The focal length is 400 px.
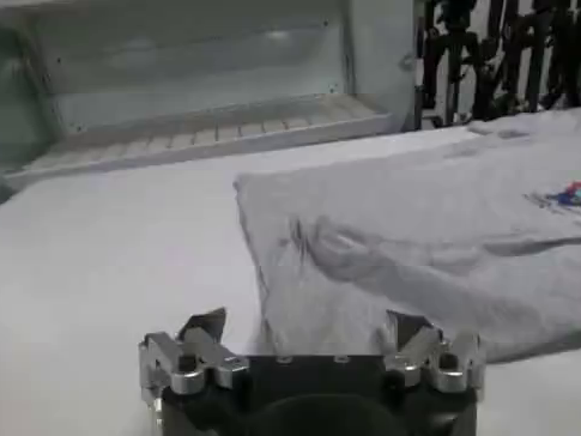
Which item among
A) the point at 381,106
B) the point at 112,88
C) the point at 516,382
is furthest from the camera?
the point at 112,88

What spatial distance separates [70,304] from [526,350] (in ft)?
0.995

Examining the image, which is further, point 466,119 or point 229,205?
point 466,119

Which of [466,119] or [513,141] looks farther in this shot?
[466,119]

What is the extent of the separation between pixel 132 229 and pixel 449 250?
0.299 meters

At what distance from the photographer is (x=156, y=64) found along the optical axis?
3.799ft

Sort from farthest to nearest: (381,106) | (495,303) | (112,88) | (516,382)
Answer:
(112,88) > (381,106) > (495,303) > (516,382)

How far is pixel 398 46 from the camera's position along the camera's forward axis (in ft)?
2.842

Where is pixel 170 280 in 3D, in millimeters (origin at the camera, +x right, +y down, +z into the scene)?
(-95, 50, 309)

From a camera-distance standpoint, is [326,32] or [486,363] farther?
[326,32]

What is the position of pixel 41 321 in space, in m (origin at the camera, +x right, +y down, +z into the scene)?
(-0.179, 0.075, 0.277)

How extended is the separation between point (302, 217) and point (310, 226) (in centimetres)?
3.0

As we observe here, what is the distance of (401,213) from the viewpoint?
0.369 meters

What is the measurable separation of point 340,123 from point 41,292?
0.751m

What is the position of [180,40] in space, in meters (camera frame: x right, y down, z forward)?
(-0.321, -0.517, 1.145)

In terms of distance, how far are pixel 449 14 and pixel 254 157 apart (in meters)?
0.783

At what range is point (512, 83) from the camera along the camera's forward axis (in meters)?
1.101

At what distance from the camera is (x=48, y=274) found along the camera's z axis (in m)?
0.334

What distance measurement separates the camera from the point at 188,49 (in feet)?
3.801

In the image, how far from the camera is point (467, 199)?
15.11 inches

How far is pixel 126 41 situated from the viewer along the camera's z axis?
1.123m

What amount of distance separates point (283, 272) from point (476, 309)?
0.133 metres

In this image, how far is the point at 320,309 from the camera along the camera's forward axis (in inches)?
10.08
